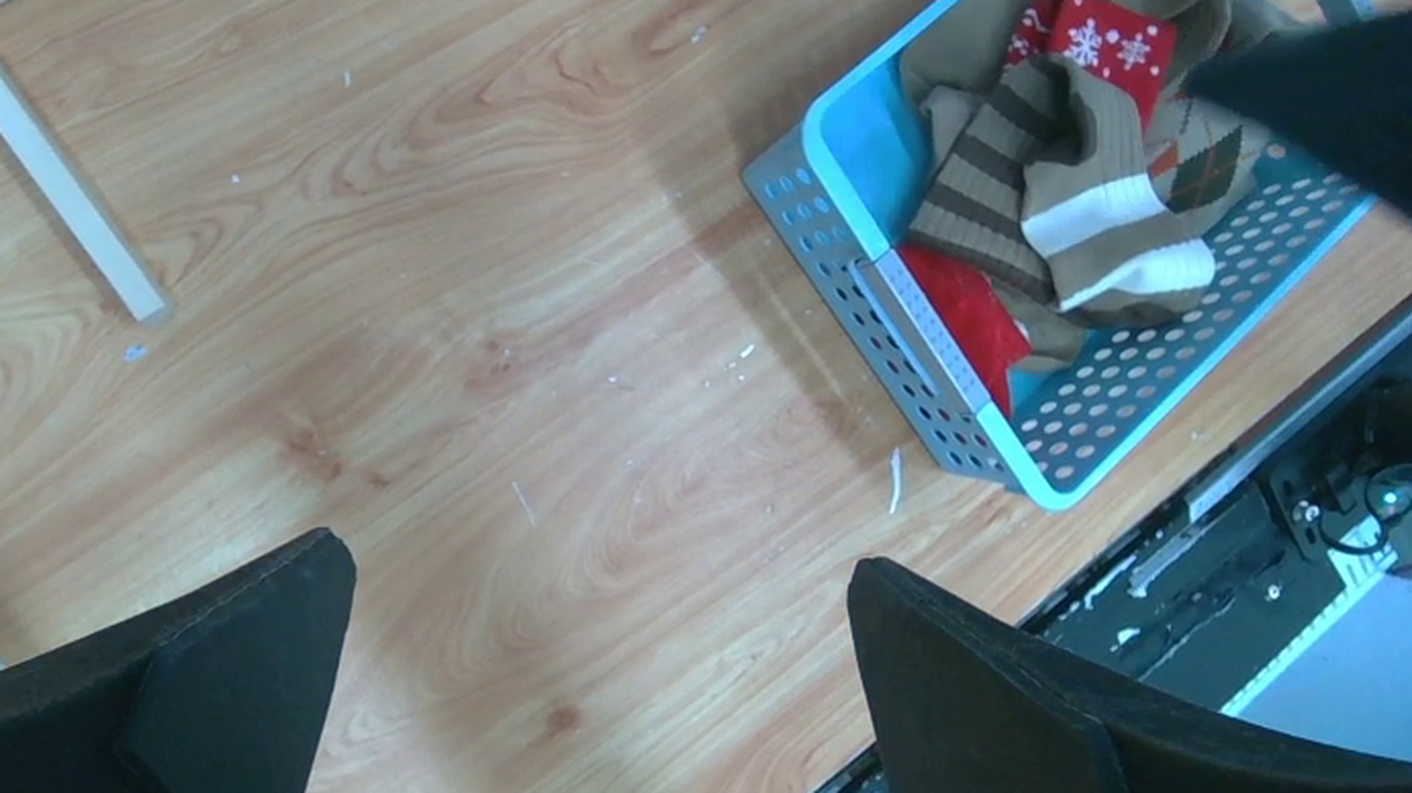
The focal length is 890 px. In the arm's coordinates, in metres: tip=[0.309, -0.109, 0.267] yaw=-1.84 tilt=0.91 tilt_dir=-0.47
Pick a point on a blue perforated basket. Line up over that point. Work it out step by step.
Blue perforated basket: pixel (838, 178)
Where the gripper would land: (454, 494)
Gap right in the picture ≈ 0.140 m
Gap up in the picture ≈ 0.130 m
Picture right, in the arm's axes = (cos(yaw), sin(yaw)) = (cos(-1.84), sin(-1.84)) = (-0.266, -0.964)
Picture up, in the arm's axes = (-sin(yaw), cos(yaw)) = (0.964, -0.266)
Move = gap right · picture right + gap up · picture up = 0.140 · (-0.266, -0.964) + 0.130 · (0.964, -0.266) = (0.088, -0.170) m
Goal = tip + move = (0.309, -0.109) + (0.088, -0.170) = (0.397, -0.279) m
Distance to move = √(0.088² + (-0.170)²) = 0.191 m
Lined up before the move (within 0.02 m)? 0.191 ≥ 0.02, so no
